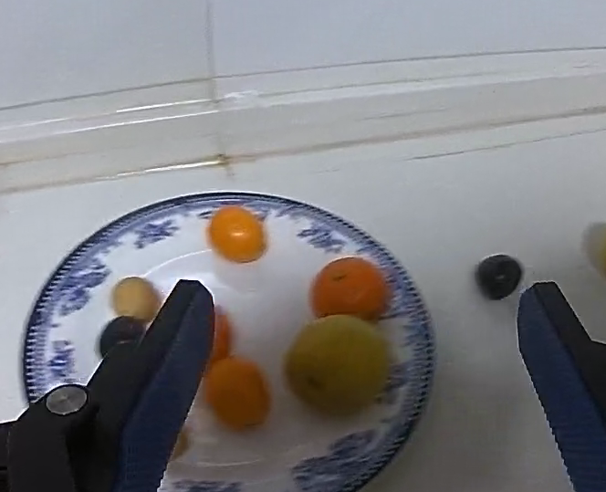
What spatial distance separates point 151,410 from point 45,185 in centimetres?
36.1

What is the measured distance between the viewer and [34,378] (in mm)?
269

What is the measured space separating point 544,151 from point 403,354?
9.79 inches

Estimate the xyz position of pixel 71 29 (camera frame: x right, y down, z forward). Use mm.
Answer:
(-161, -138, 337)

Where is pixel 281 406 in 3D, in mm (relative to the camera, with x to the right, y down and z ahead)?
(-12, 81, 277)

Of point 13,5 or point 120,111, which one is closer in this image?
point 13,5

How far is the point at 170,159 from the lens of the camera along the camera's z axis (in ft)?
1.353

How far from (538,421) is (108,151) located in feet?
1.101

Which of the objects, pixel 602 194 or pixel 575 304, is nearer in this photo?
pixel 575 304

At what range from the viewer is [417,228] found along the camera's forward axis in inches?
14.74

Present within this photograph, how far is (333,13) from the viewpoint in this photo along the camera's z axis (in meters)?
0.374

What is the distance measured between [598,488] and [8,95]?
410mm

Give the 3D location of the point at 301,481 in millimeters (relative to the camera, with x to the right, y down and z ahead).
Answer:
(-3, 108, 241)

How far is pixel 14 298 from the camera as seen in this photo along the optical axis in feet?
1.066

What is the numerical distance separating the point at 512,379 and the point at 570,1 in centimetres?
32.7

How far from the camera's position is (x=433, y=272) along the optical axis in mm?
346

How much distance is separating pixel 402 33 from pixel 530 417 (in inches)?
11.31

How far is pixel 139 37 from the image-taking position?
354 millimetres

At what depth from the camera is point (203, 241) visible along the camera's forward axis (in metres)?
0.354

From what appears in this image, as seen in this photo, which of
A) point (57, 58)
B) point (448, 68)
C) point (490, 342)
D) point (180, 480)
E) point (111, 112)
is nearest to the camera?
point (180, 480)

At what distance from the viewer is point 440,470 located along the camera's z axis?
0.254 metres

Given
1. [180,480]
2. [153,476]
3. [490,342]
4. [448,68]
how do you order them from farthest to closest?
[448,68]
[490,342]
[180,480]
[153,476]

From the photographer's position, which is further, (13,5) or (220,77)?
(220,77)
